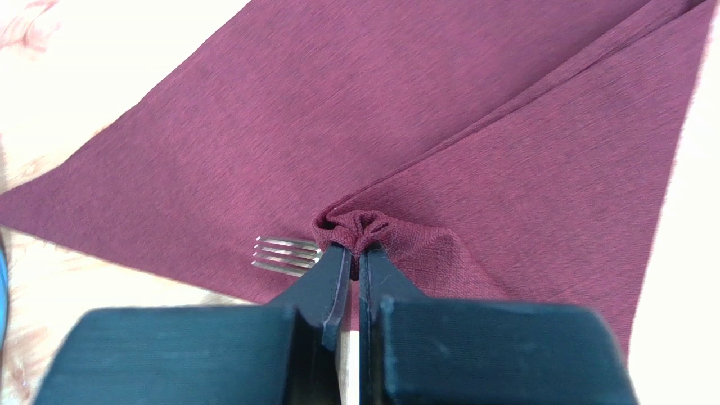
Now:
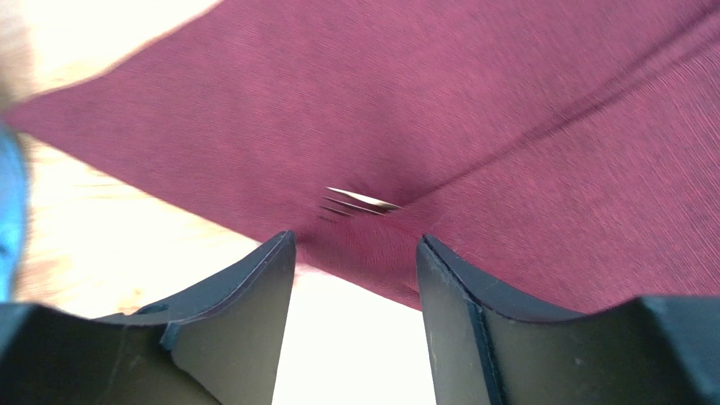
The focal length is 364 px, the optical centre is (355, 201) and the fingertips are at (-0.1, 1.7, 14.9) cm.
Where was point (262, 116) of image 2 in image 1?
[197, 182]
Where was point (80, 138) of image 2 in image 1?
[46, 221]
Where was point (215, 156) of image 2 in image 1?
[160, 221]
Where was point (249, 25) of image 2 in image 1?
[177, 108]
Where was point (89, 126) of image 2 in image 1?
[53, 210]
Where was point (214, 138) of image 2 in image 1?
[158, 206]
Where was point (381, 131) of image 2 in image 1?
[292, 180]
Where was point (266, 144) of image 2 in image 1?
[202, 205]
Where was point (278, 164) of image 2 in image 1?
[213, 220]
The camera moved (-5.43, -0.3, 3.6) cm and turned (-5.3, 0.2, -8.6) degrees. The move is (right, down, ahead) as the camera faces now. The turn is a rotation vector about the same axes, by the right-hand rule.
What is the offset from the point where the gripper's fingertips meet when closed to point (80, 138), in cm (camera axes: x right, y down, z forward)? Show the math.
Match in image 1: (46, 221)
Lens distortion: small
Without the rotation = (46, 221) rotated by (5.3, -0.2, 8.6) degrees = (45, 141)
Disparity in x = 45 - 80 = -35 px
Pixels from centre = 45 - 355 = -310 px
Depth = (focal length * move right - pixels from centre * move ahead) / disparity = (364 * (-5.43) - (-310) * 3.6) / (-35) = (-1976.52 - (-1116)) / (-35) = -860.52 / (-35) = 24.6 cm
Right of the camera ~ -18.8 cm
Down from the camera ~ -4.3 cm
From the fingertips = (right, down, depth) - fingertips = (-18.8, -4.3, 24.6) - (-0.1, 1.7, 14.9) = (-18.7, -6.0, 9.7) cm
Between the fingers? no
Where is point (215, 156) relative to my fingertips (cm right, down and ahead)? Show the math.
Match in image 1: (160, 221)
Lens distortion: small
Without the rotation = (160, 221) rotated by (5.3, -0.2, 8.6) degrees = (160, 158)
Disparity in x = 160 - 215 = -55 px
Pixels from centre = 160 - 355 = -195 px
Depth = (focal length * move right - pixels from centre * move ahead) / disparity = (364 * (-5.43) - (-195) * 3.6) / (-55) = (-1976.52 - (-702)) / (-55) = -1274.52 / (-55) = 23.2 cm
Right of the camera = (x - centre x) * depth / focal length = (215 - 355) * 23.2 / 364 = -8.9 cm
Down from the camera = (y - centre y) * depth / focal length = (156 - 201) * 23.2 / 364 = -2.9 cm
From the fingertips = (right, down, depth) - fingertips = (-8.9, -2.9, 23.2) - (-0.1, 1.7, 14.9) = (-8.8, -4.6, 8.3) cm
Between the fingers? no
